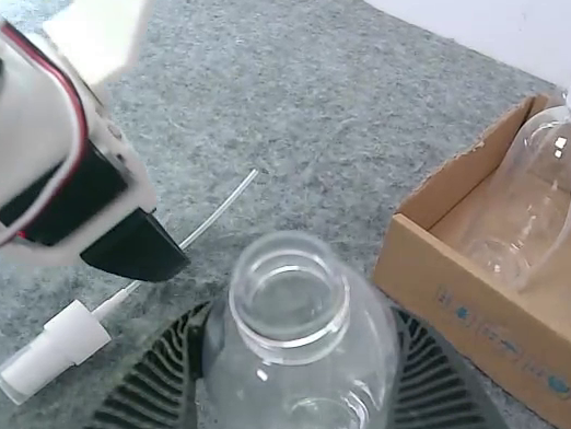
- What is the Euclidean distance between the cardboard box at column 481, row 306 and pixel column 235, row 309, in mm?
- approx. 135 millimeters
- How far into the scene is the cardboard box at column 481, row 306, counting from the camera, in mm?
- approx. 205 millimeters
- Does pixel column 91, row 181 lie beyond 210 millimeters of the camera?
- no
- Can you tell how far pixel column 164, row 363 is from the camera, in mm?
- approx. 105 millimeters
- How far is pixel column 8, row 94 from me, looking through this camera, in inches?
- approx. 4.8 inches
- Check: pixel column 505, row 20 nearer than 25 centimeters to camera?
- no
